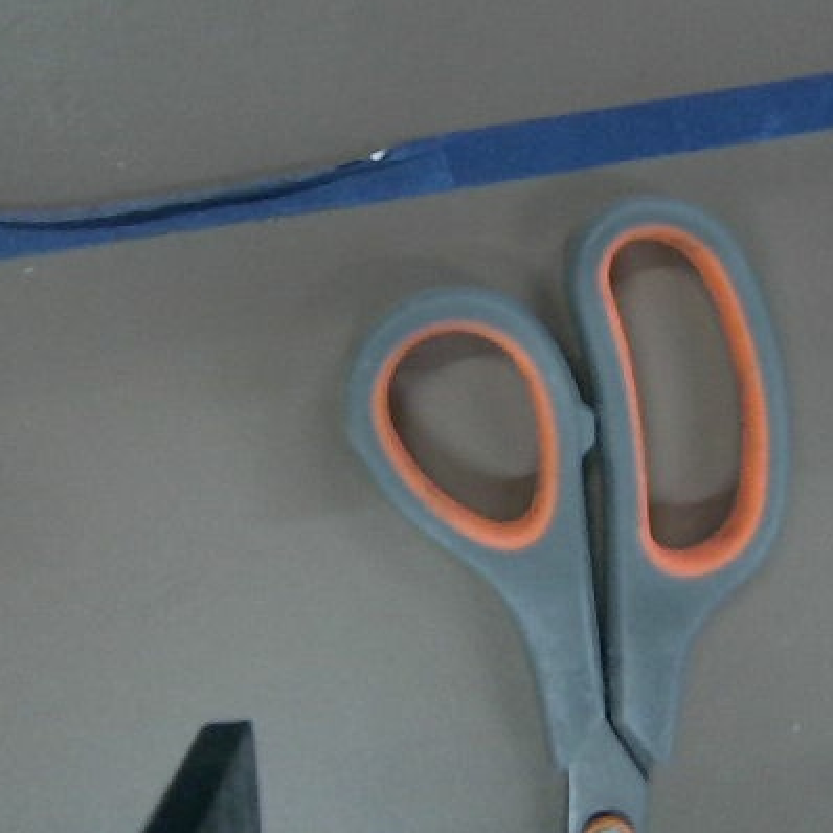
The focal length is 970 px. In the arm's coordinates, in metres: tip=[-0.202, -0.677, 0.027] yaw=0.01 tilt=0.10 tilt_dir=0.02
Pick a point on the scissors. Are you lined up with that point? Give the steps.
Scissors: at (616, 695)
Where the gripper would land: (526, 684)
Offset right in the picture: about 0.016 m
Offset up in the picture: about -0.002 m
Picture right, in the arm's axes = (cos(yaw), sin(yaw)) = (cos(0.01), sin(0.01)) = (1.000, 0.010)
Picture up, in the arm's axes = (-sin(yaw), cos(yaw)) = (-0.010, 1.000)
Move = offset right * picture right + offset up * picture up = 0.016 * (1.000, 0.010) + (-0.002) * (-0.010, 1.000) = (0.016, -0.002) m
Goal = tip + move = (-0.202, -0.677) + (0.016, -0.002) = (-0.186, -0.679) m
Length of the move = sqrt(0.016^2 + (-0.002)^2) = 0.016 m
Lined up (within 0.02 m)? 0.016 < 0.02, so yes
